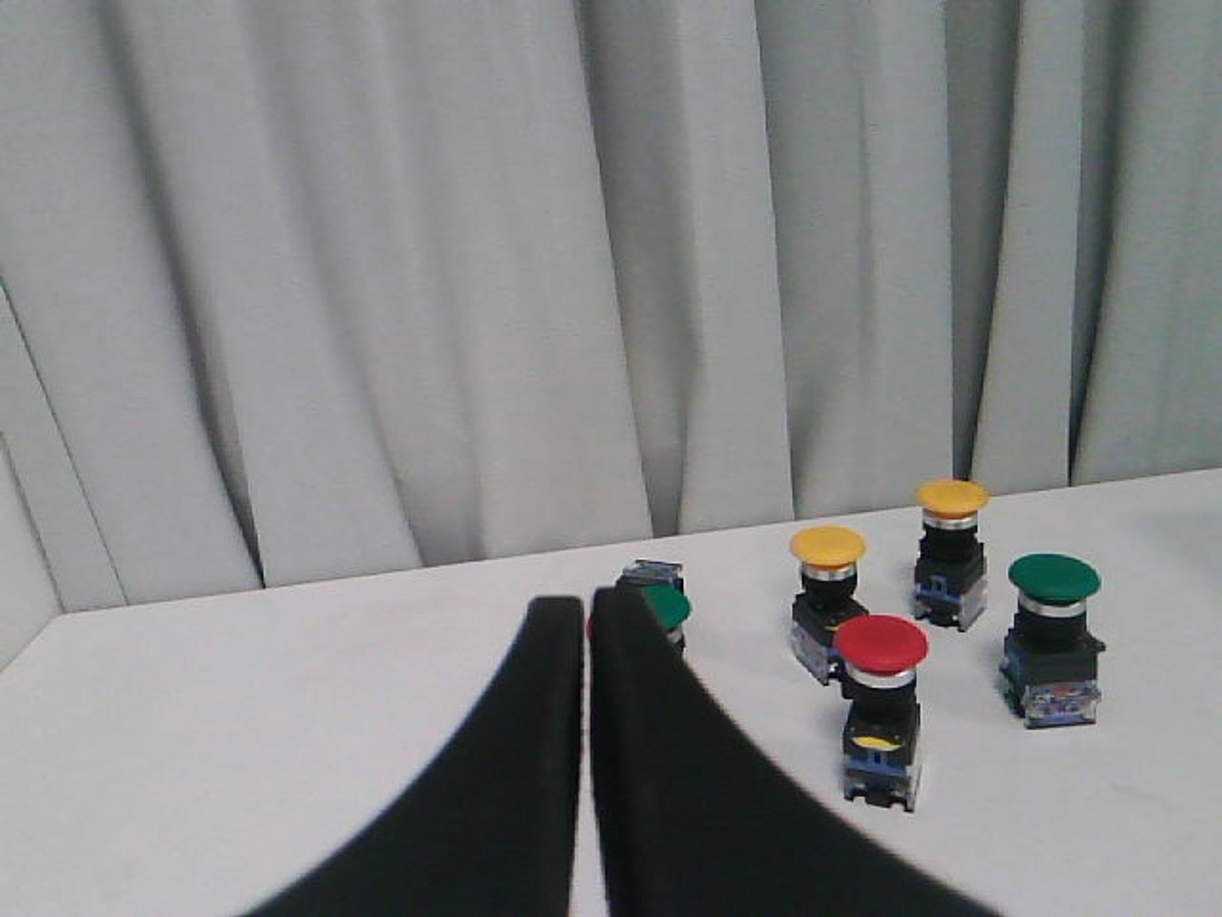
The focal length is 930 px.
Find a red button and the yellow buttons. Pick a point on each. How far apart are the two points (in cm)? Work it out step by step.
Red button: at (879, 648), depth: about 39.8 cm
Yellow buttons: at (825, 547), depth: about 48.6 cm
Gap in the image plane: about 3.1 cm
Depth gap = 48.6 - 39.8 = 8.8 cm
Straight-line distance = sqrt(gap in the image plane^2 + depth gap^2) = sqrt(3.1^2 + 8.8^2) = 9.3 cm
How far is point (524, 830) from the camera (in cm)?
6.7
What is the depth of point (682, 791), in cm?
7.2
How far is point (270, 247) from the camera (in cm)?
58.1
